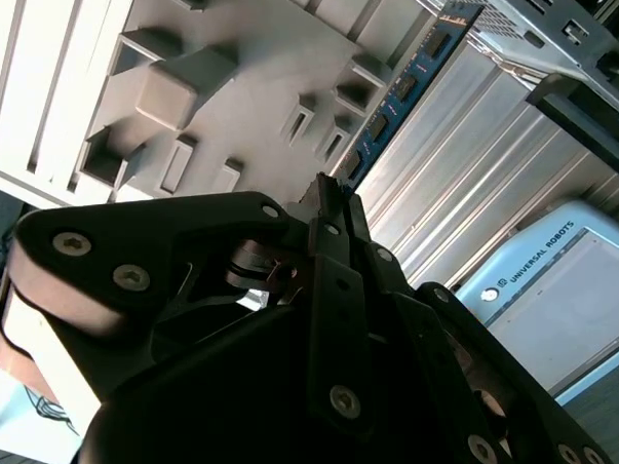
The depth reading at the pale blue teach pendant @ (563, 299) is 43.2cm.
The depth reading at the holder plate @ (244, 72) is 33.8cm.
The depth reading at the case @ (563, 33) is 17.4cm.
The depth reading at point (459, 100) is 35.3cm.
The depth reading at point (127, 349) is 7.3cm.
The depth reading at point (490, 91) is 34.9cm.
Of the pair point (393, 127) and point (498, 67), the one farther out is point (498, 67).
